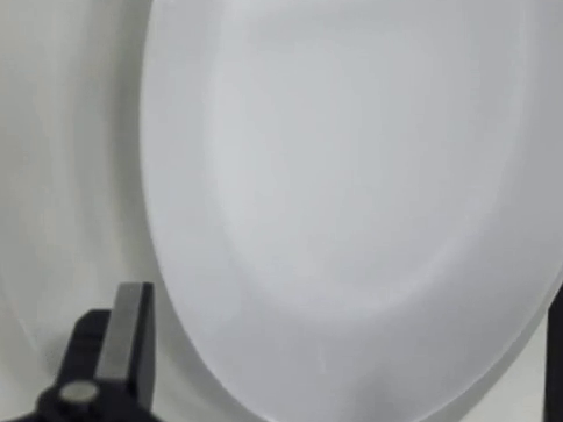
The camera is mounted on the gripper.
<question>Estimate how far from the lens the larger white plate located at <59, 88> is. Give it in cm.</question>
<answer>~15 centimetres.</answer>
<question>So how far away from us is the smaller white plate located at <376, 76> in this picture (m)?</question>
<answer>~0.22 metres.</answer>
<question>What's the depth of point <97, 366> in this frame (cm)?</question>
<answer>~12 centimetres.</answer>
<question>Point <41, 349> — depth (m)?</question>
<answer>~0.16 metres.</answer>
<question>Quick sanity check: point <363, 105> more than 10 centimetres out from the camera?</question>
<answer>Yes.</answer>
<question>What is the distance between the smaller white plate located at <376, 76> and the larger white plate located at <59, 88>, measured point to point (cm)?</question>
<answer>~10 centimetres.</answer>
